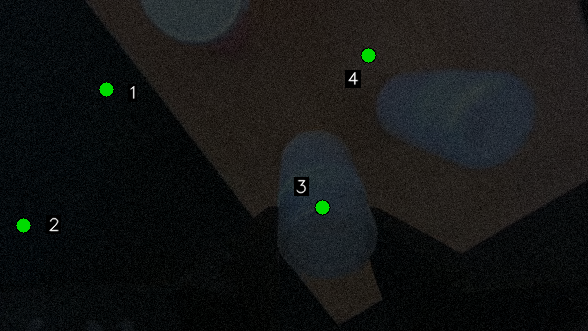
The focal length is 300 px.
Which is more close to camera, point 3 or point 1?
point 3

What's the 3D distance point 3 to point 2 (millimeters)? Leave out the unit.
188

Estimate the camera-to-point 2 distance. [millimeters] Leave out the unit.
171

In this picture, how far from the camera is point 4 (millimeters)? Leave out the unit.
149

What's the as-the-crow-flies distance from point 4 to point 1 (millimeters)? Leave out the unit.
134

